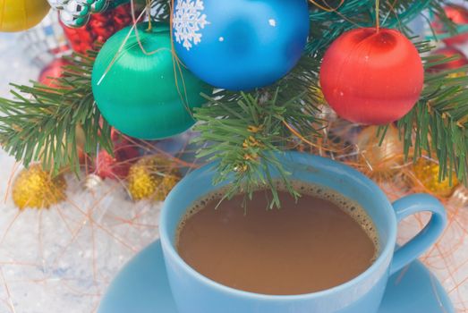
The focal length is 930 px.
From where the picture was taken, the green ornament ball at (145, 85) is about 36.3cm away.
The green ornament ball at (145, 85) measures 4.6cm across.
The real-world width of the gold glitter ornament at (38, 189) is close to 2.4cm.
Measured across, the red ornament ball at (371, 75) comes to 3.8cm.
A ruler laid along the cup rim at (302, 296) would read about 9.7cm.
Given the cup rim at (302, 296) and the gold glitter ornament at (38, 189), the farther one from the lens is the gold glitter ornament.
